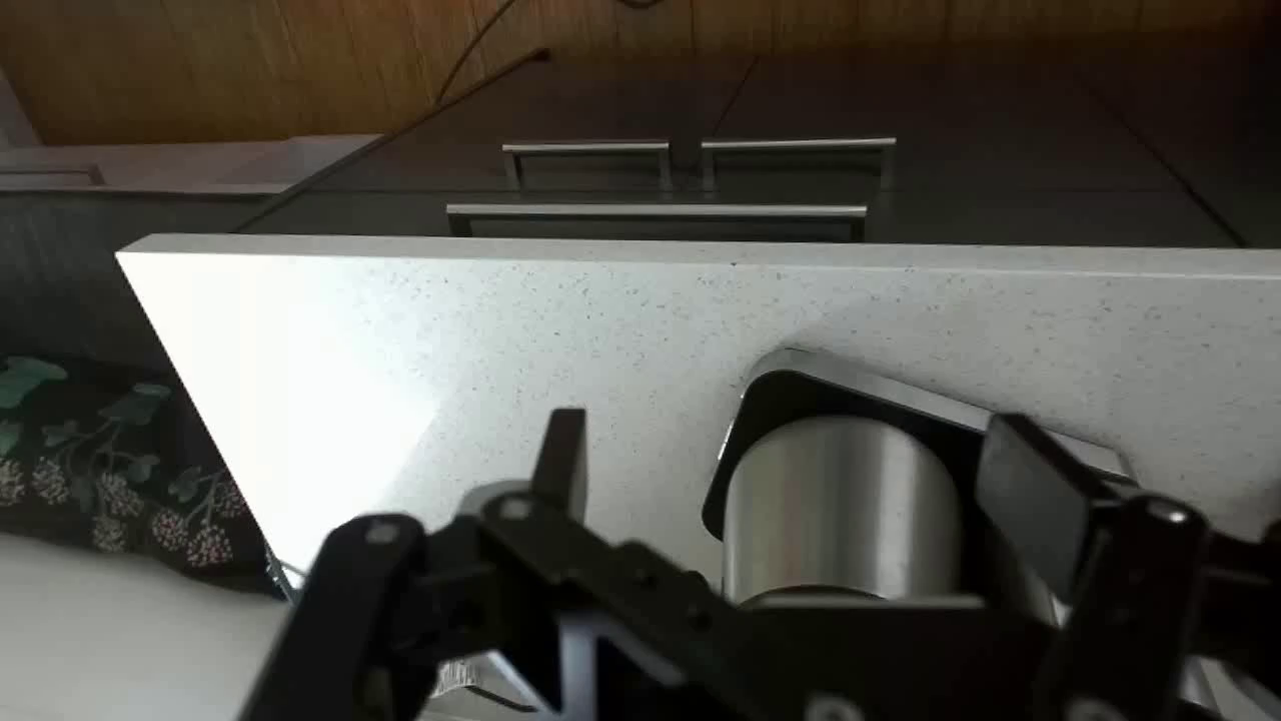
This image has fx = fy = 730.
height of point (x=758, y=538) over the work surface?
Its height is 0.119 m.
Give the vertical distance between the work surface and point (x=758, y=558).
Its height is 0.131 m.
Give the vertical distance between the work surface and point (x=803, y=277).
Its height is 0.000 m.
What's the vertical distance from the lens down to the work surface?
It's 0.436 m up.
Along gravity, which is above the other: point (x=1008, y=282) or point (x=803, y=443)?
It's point (x=803, y=443).
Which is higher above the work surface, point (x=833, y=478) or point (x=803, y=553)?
Point (x=803, y=553) is higher.
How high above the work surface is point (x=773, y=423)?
It's 0.042 m up.
